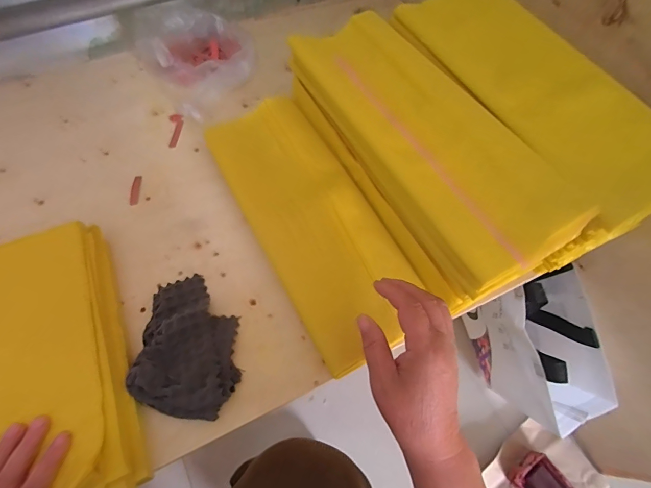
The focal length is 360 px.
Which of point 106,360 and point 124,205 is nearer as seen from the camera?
point 106,360

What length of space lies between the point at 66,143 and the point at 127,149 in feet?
0.282

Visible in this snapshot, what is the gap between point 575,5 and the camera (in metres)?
0.449

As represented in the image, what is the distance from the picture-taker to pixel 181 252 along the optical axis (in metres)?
0.453

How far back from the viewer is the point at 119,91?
58.7cm

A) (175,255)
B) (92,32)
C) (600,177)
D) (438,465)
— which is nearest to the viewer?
(438,465)

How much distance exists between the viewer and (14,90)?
1.907ft

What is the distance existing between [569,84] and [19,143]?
0.721 metres

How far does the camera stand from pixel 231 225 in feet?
1.542

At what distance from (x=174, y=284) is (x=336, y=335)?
0.201 meters

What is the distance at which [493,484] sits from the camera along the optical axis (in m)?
0.716

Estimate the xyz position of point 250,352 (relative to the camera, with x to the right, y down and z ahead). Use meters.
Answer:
(-0.084, 0.122, 0.406)

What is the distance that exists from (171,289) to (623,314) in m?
0.627

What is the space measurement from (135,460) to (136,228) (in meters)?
0.272

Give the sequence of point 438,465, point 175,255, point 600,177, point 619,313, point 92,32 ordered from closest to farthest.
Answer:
1. point 438,465
2. point 600,177
3. point 175,255
4. point 619,313
5. point 92,32

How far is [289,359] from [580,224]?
0.319 meters

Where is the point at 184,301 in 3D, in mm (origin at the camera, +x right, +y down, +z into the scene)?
(-163, 66, 420)

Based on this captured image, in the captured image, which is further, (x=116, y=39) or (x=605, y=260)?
(x=116, y=39)

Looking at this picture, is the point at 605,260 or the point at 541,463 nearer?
the point at 605,260

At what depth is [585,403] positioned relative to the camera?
0.593m

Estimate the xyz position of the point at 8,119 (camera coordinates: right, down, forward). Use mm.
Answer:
(-482, -190, 552)

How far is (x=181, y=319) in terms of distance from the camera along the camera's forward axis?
0.394 metres

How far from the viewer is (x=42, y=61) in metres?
0.647
